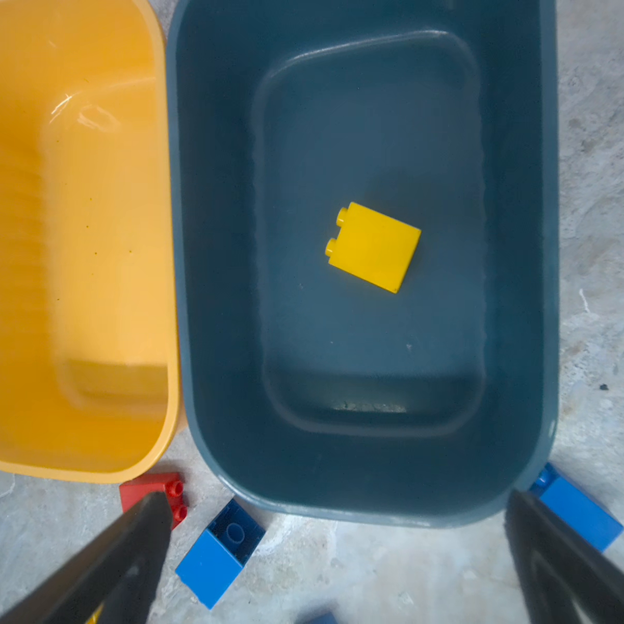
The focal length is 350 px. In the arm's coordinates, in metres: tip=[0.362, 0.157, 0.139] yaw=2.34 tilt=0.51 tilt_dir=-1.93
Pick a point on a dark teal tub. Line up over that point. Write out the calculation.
Dark teal tub: pixel (369, 404)
Going straight down, the gripper lands at: (381, 397)
Error right in the picture ≈ -0.007 m
Error up in the picture ≈ -0.004 m
Picture right, in the arm's axes = (cos(yaw), sin(yaw)) = (cos(2.34), sin(2.34)) = (-0.696, 0.718)
Picture up, in the arm's axes = (-sin(yaw), cos(yaw)) = (-0.718, -0.696)
Move = error right · picture right + error up · picture up = -0.007 · (-0.696, 0.718) + (-0.004) · (-0.718, -0.696) = (0.008, -0.002) m
Target = tip + move = (0.362, 0.157) + (0.008, -0.002) = (0.370, 0.155) m
Length of the move = √(0.008² + (-0.002)²) = 0.008 m
Already lined up (within 0.02 m)? 0.008 < 0.02, so yes
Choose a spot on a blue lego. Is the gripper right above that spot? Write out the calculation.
Blue lego: pixel (213, 562)
Going straight down, the gripper lands at: (381, 397)
Error right in the picture ≈ -0.097 m
Error up in the picture ≈ -0.094 m
Picture right, in the arm's axes = (cos(yaw), sin(yaw)) = (cos(2.34), sin(2.34)) = (-0.696, 0.718)
Picture up, in the arm's axes = (-sin(yaw), cos(yaw)) = (-0.718, -0.696)
Move = error right · picture right + error up · picture up = -0.097 · (-0.696, 0.718) + (-0.094) · (-0.718, -0.696) = (0.135, -0.004) m
Target = tip + move = (0.362, 0.157) + (0.135, -0.004) = (0.497, 0.153) m
Length of the move = √(0.135² + (-0.004)²) = 0.135 m
Lined up (within 0.02 m)? 0.135 ≥ 0.02, so no
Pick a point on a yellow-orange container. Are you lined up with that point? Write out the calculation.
Yellow-orange container: pixel (43, 87)
Going straight down, the gripper lands at: (381, 397)
Error right in the picture ≈ -0.224 m
Error up in the picture ≈ 0.191 m
Picture right, in the arm's axes = (cos(yaw), sin(yaw)) = (cos(2.34), sin(2.34)) = (-0.696, 0.718)
Picture up, in the arm's axes = (-sin(yaw), cos(yaw)) = (-0.718, -0.696)
Move = error right · picture right + error up · picture up = -0.224 · (-0.696, 0.718) + 0.191 · (-0.718, -0.696) = (0.019, -0.294) m
Target = tip + move = (0.362, 0.157) + (0.019, -0.294) = (0.381, -0.137) m
Length of the move = √(0.019² + (-0.294)²) = 0.295 m
Lined up (within 0.02 m)? 0.295 ≥ 0.02, so no
